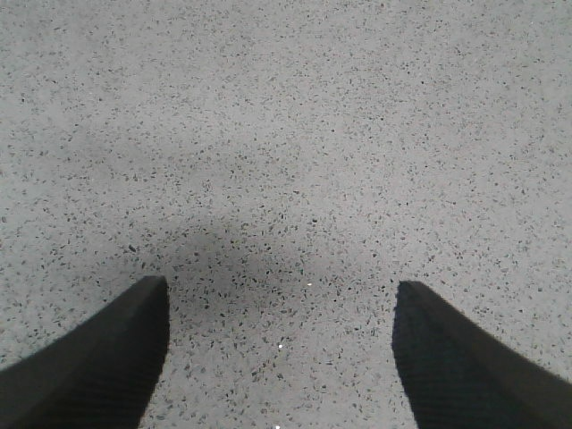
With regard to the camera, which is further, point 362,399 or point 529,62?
point 529,62

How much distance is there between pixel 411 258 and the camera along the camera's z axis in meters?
0.289

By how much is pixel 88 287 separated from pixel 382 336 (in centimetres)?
17.9

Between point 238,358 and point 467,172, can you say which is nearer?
point 238,358

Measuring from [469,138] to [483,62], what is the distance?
79 mm

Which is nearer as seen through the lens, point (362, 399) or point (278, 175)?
point (362, 399)

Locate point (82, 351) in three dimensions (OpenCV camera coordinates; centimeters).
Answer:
(-3.4, 2.5, 7.6)

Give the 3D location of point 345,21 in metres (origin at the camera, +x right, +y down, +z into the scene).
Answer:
(0.053, -0.154, 0.373)

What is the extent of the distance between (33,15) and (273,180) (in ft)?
0.767

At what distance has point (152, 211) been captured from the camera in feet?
0.941

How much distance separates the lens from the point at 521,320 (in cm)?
27.9

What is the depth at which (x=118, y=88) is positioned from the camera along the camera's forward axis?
1.068 ft

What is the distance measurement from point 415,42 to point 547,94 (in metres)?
0.114

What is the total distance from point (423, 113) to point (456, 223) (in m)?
0.092

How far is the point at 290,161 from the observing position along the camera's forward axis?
1.023 ft

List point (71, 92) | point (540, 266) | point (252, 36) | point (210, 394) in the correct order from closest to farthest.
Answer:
point (210, 394), point (540, 266), point (71, 92), point (252, 36)

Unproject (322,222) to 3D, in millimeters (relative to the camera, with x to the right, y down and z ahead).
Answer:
(26, 12, 294)

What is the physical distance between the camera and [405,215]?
30.2cm

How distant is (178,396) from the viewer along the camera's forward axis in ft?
0.802

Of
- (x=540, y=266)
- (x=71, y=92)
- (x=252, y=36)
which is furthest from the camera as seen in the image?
(x=252, y=36)

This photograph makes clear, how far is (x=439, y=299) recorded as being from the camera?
101 millimetres

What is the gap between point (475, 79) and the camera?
359mm

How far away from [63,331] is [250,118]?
0.183 metres
